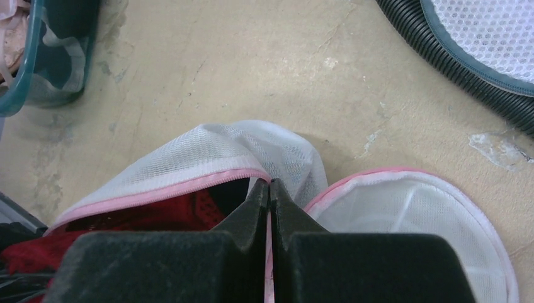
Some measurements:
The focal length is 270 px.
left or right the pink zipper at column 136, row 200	Left.
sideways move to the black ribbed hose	Right by 145 mm.
